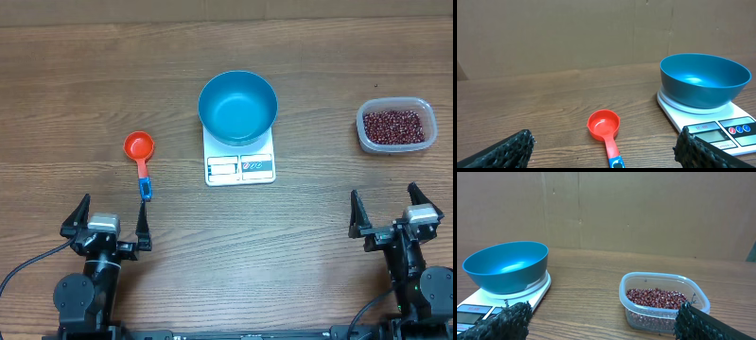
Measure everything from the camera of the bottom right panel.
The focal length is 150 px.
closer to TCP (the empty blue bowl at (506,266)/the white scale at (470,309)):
The white scale
